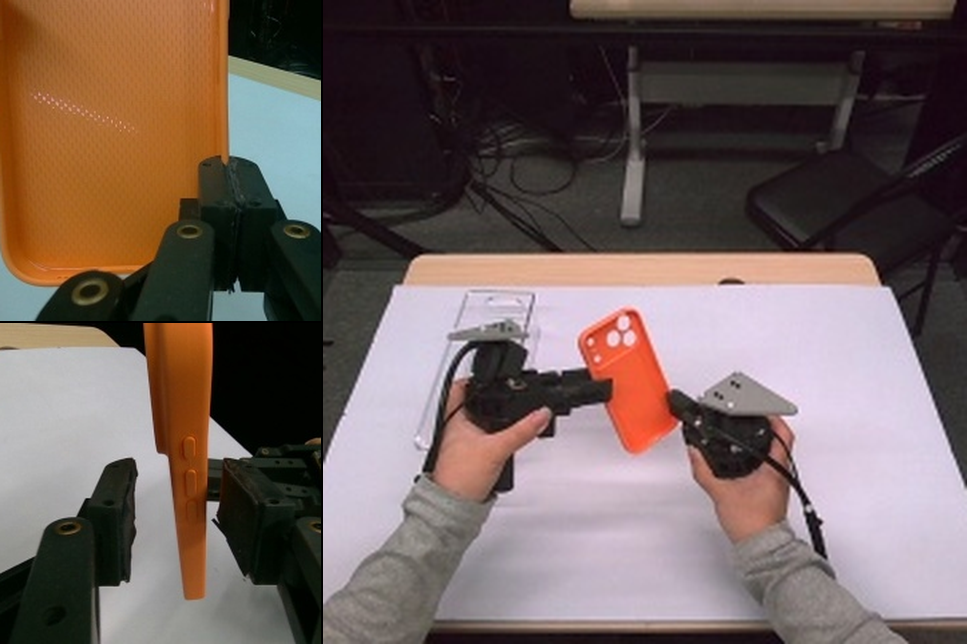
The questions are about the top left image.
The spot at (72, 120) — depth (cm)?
11.0
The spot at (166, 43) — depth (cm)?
10.3
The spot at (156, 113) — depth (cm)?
10.8
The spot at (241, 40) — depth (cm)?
153.6
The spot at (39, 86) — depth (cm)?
10.7
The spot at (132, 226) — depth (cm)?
11.6
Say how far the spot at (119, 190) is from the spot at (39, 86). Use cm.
4.3
